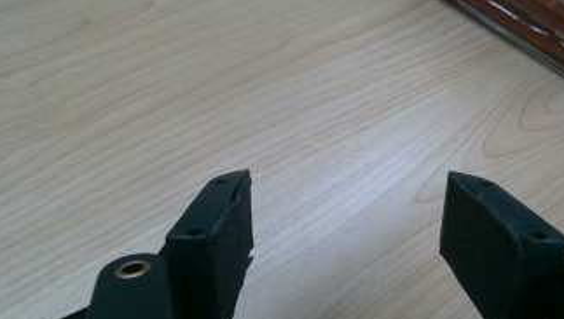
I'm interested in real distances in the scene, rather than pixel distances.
How far are pixel [27, 56] and pixel [37, 201] from each other? No need to be exact. Don't use digits.

Eleven centimetres.

How much distance separates the camera from pixel [95, 2]? No need to be exact. Don't use digits.

Twenty-seven centimetres.

What's the camera depth reading for pixel [353, 156]? No need to be exact. Don't use digits.

Eighteen centimetres.

